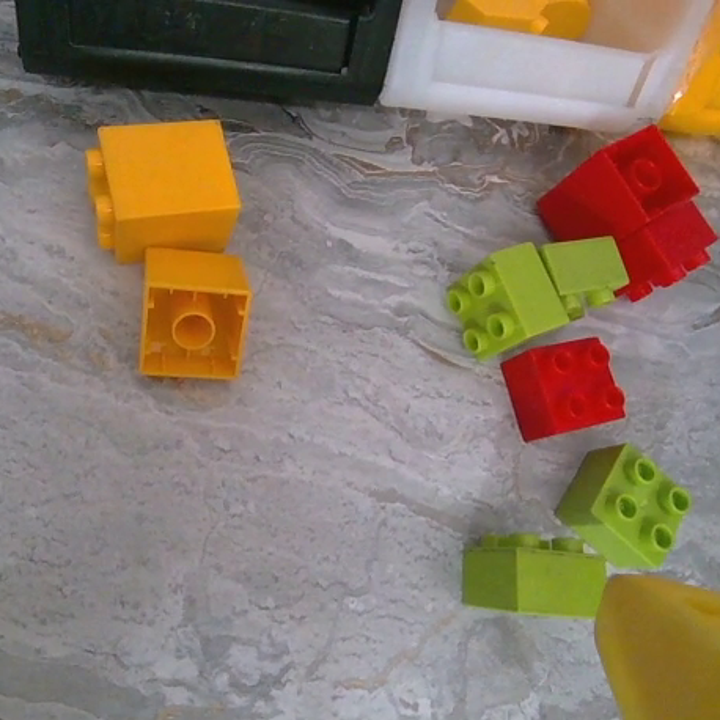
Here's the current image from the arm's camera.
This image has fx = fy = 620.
Seen from the wrist camera, is moving the long green brick @ (522, 573) toward the black container @ (239, 47) a move to the right or to the left?
[A] left [B] right
Answer: A
Which way in the image, up or down, should the robot move the long green brick @ (522, 573) to put it at the black container @ (239, 47)?
[A] up [B] down
Answer: A
